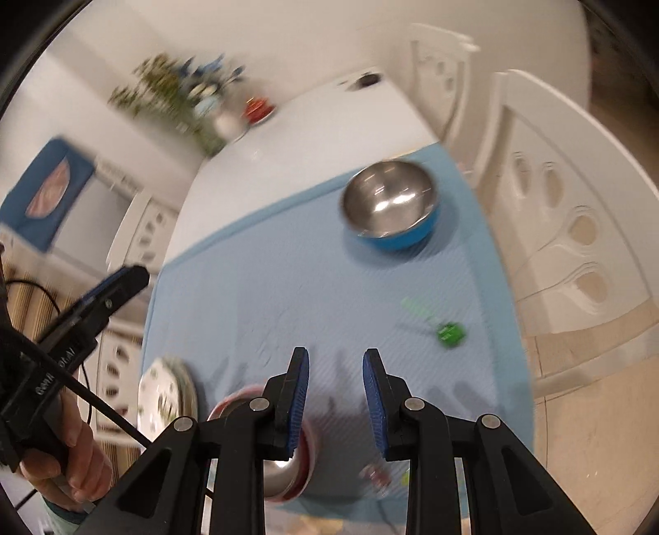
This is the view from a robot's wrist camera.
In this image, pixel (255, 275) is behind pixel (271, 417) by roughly 12.2 in.
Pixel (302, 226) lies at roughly 14.8 in from the camera.
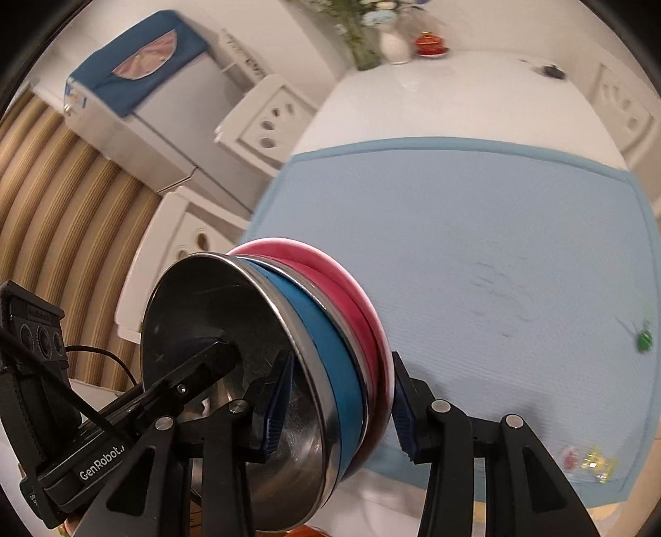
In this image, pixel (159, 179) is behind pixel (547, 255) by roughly 26.7 in.
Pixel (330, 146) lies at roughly 18.4 in from the camera.
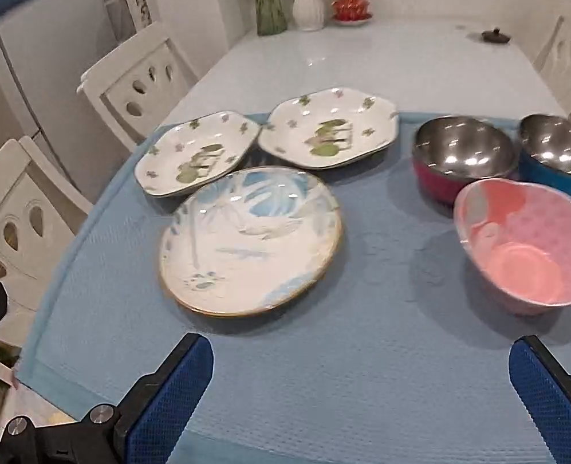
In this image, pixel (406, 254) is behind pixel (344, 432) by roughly 3.6 in.
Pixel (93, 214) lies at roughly 18.5 in from the camera.
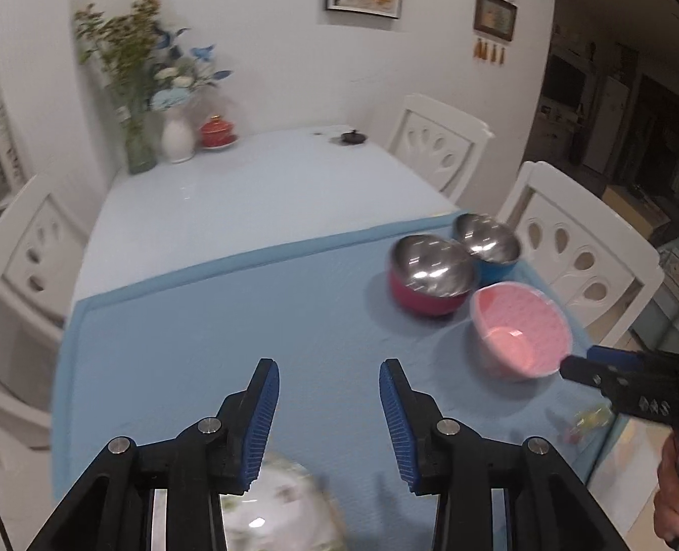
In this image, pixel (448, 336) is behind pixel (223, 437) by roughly 11.3 in.
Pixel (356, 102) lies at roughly 35.8 in from the camera.
